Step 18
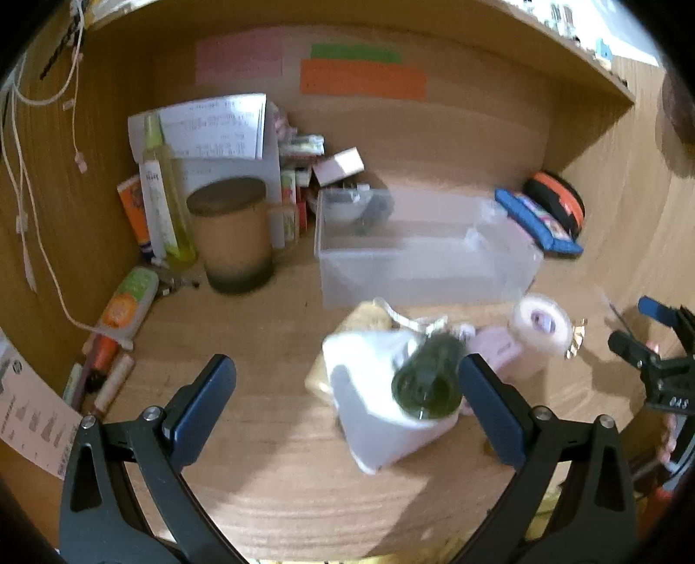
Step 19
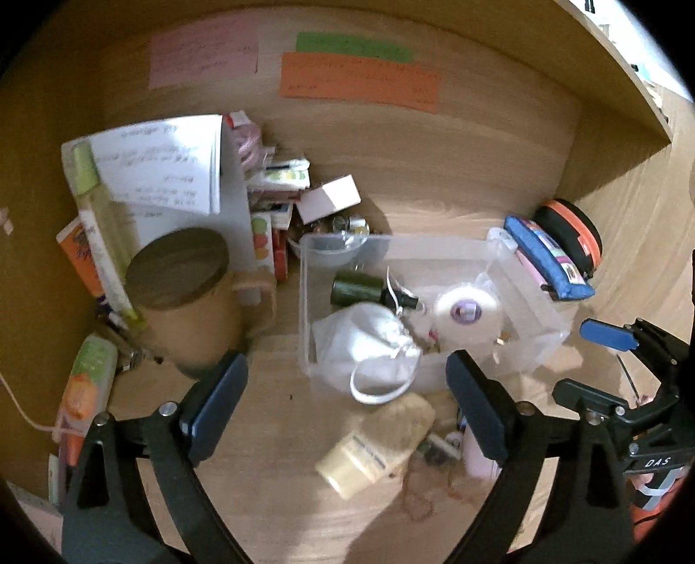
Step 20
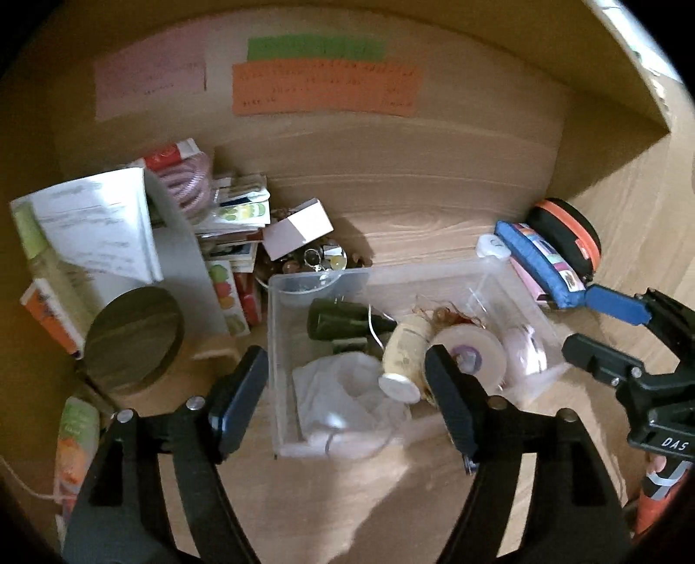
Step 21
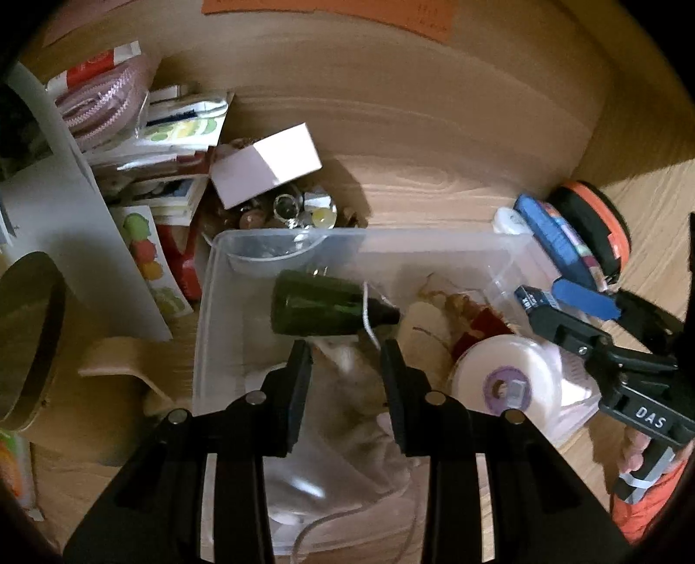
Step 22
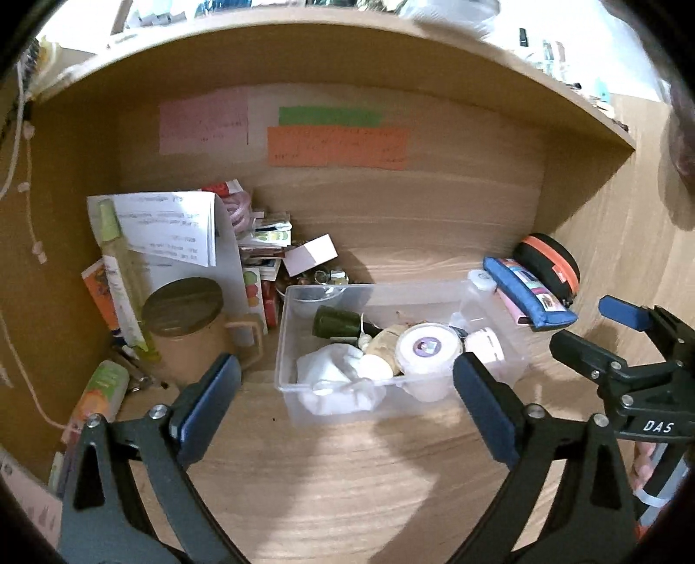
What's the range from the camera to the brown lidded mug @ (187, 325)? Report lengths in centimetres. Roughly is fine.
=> 19
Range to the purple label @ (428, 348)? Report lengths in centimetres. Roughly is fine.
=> 25
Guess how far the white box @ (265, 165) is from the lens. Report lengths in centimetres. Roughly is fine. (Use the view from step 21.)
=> 15
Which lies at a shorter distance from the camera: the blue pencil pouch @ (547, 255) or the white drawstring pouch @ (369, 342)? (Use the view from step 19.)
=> white drawstring pouch
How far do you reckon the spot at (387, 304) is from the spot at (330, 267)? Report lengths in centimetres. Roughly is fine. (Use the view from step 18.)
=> 8
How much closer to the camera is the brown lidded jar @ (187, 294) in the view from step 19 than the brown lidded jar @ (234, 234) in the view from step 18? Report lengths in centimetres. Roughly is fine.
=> 9
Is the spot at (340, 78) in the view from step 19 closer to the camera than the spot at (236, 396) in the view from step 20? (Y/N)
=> N.
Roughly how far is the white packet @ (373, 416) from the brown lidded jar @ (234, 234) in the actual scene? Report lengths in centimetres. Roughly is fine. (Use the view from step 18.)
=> 20
